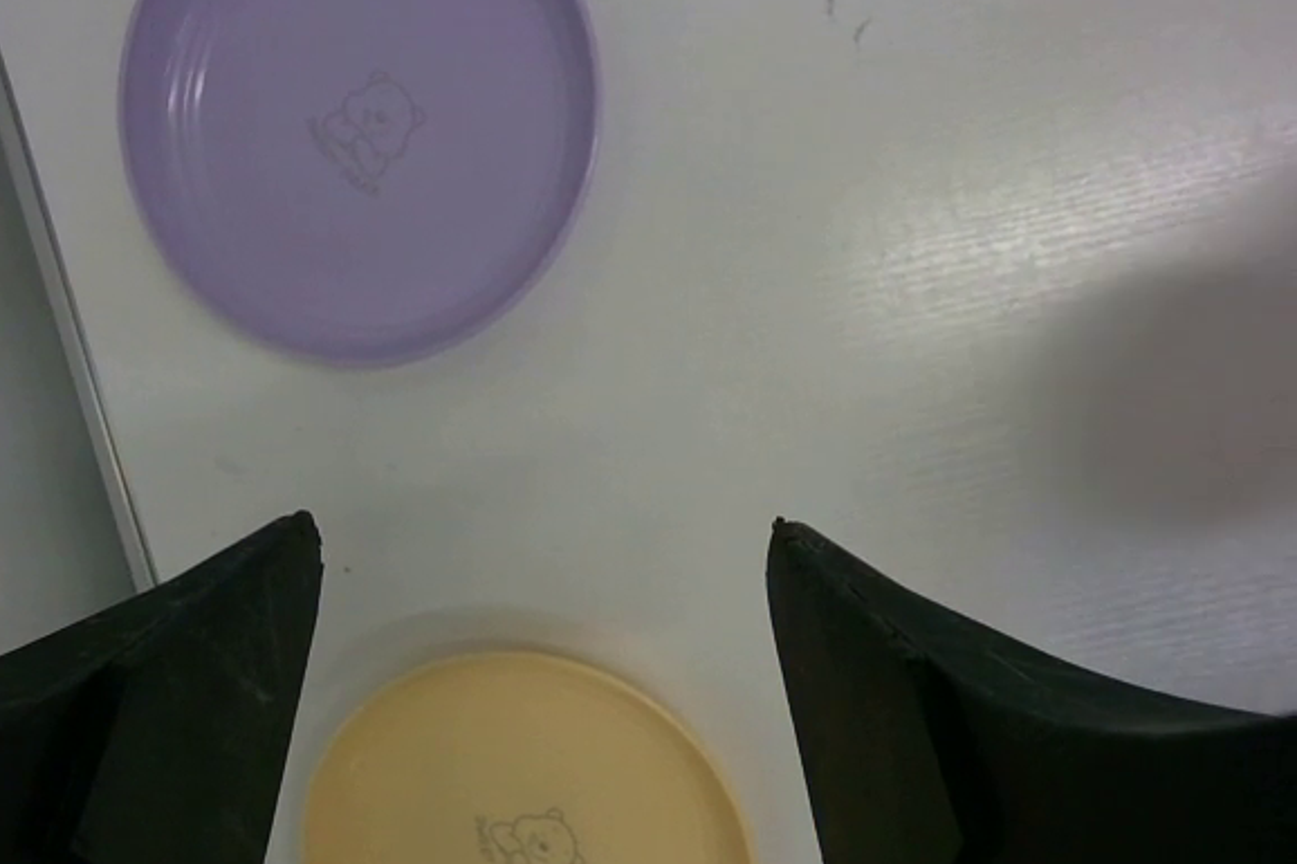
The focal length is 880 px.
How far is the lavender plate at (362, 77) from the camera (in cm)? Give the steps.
Actual size ≈ 19.7 cm
Edges: (122, 127), (595, 127)
Size in the image = 595 - 122 = 473 px
Depth = focal length · actual size / size in the image = 880 · 19.7 / 473 = 36.7 cm
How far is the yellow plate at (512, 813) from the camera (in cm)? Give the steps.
Actual size ≈ 18.7 cm
Edges: (306, 811), (737, 811)
Size in the image = 737 - 306 = 431 px
Depth = focal length · actual size / size in the image = 880 · 18.7 / 431 = 38.2 cm
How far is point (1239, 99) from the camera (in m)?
0.313
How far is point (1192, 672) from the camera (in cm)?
33.8
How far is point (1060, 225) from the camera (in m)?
0.328
